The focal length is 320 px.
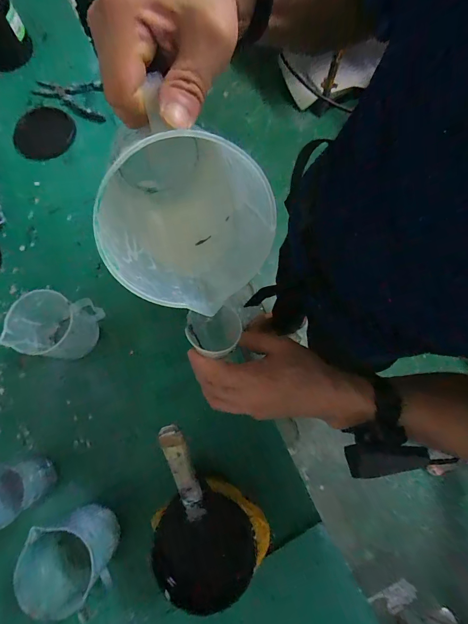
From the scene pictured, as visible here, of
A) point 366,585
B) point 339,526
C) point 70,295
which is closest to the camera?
point 70,295

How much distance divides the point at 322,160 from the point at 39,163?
61.8cm

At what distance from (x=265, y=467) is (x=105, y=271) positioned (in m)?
0.46

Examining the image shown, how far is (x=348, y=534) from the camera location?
1.16 m

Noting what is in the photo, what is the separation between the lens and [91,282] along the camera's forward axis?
590mm

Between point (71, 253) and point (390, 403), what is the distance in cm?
59.5

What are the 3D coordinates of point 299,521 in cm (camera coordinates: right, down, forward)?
(10.1, 32.6, 49.1)

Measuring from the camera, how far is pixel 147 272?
11.12 inches

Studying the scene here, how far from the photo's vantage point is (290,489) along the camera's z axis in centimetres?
53.1

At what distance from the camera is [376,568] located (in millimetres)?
1042

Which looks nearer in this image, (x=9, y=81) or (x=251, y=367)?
(x=251, y=367)

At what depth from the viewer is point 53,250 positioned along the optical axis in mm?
617

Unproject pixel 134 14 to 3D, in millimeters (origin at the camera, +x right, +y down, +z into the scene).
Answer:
(-54, -161, 171)

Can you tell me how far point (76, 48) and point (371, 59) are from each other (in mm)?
829

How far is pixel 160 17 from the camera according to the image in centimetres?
17.6

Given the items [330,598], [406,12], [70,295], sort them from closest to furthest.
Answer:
[406,12] → [70,295] → [330,598]

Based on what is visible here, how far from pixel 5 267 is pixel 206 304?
0.54 m

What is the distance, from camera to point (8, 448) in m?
0.51

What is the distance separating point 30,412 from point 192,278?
16.78 inches

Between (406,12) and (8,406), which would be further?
(8,406)

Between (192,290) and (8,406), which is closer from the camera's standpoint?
(192,290)

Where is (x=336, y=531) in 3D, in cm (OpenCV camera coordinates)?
(38.5, 82.6, 118.9)

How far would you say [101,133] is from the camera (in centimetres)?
67.5
